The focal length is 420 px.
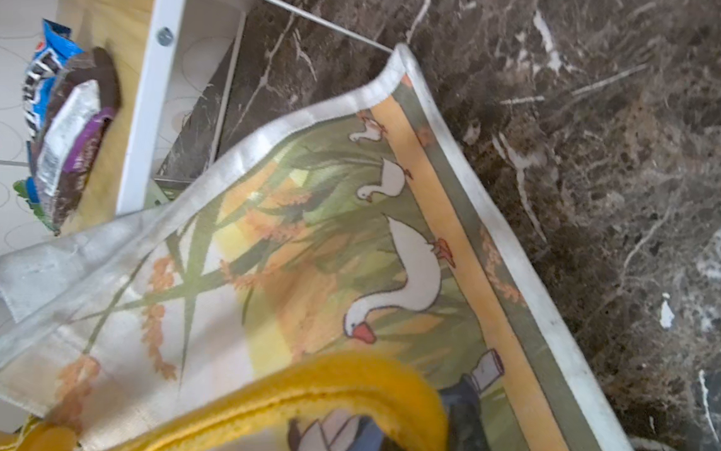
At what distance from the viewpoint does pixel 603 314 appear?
20.5cm

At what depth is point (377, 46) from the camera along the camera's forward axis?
0.340 m

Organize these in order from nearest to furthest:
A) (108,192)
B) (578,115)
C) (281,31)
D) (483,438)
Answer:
(483,438) → (578,115) → (108,192) → (281,31)

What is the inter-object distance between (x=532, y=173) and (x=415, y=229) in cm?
7.8

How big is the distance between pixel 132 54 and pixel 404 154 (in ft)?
0.538

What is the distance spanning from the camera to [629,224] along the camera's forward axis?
0.636 ft

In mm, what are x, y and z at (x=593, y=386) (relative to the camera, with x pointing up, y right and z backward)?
(-73, 113, -195)

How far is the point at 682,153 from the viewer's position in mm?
175

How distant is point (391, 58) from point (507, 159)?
0.404ft

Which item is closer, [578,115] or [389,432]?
[389,432]

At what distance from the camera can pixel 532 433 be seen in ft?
0.657

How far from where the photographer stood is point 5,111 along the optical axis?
23.11 inches

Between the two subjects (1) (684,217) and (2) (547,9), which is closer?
(1) (684,217)

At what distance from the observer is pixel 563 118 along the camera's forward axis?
0.720 ft

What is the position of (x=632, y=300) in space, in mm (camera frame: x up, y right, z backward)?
(-35, 135, -194)

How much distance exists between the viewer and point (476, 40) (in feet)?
0.867

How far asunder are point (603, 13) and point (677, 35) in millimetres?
41

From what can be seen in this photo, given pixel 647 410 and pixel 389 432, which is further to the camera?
pixel 647 410

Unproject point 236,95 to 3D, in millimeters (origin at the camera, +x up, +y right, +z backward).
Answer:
(147, -143, -527)

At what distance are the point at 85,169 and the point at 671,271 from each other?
0.336 metres

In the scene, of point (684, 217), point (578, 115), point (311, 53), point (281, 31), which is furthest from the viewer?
point (281, 31)

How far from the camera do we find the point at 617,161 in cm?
19.8

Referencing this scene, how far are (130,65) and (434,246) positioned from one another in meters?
0.191
